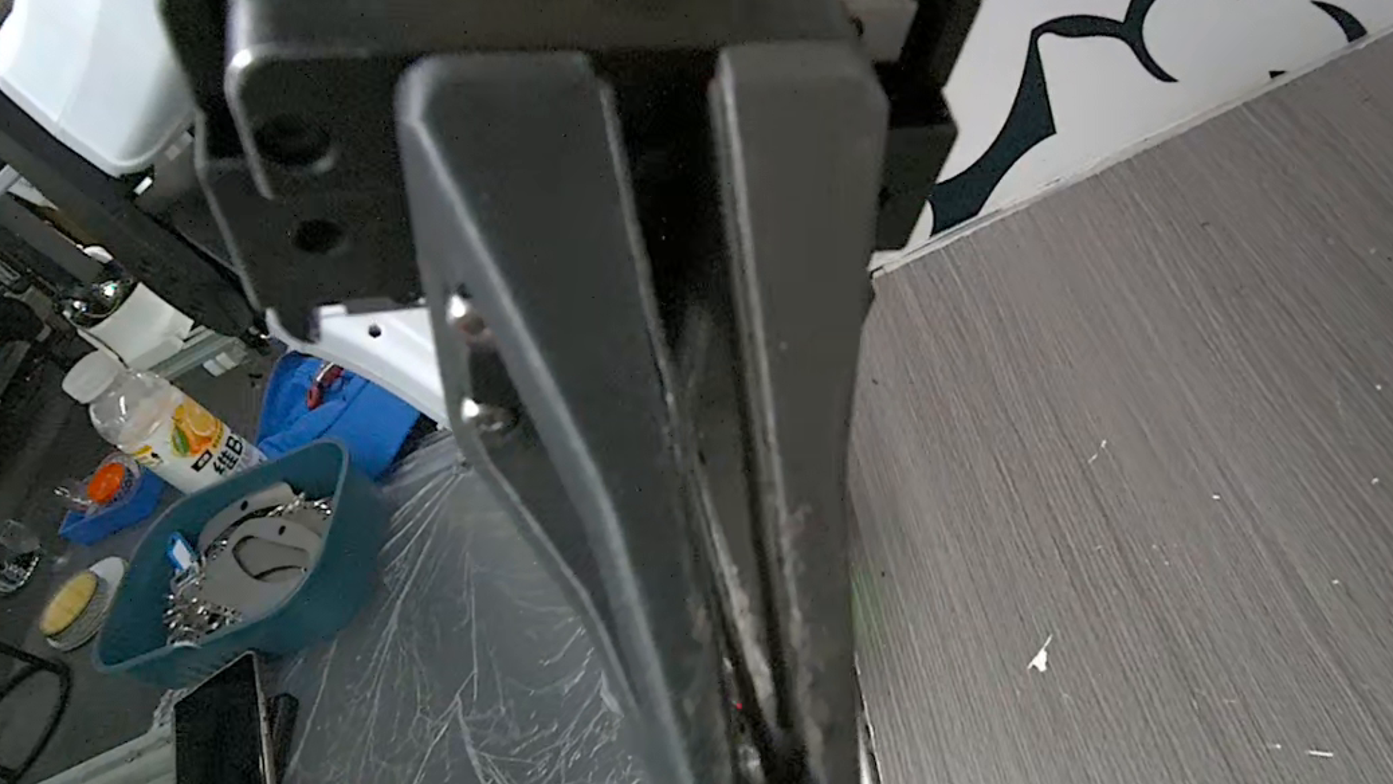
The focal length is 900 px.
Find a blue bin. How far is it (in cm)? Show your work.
Pixel: (321, 470)
Endpoints: (102, 627), (386, 514)
Span in pixels = √((386 - 102)² + (627 - 514)²) = 306 px
Real span ≈ 25.6 cm
Depth = focal length · real span / span in pixels = 900 · 25.6 / 306 = 75.3 cm
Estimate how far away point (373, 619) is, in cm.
71.4
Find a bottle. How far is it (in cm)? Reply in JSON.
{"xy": [150, 419], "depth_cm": 77.2}
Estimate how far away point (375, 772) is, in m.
0.624
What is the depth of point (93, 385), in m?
0.766
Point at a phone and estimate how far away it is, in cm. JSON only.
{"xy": [222, 716], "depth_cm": 68.0}
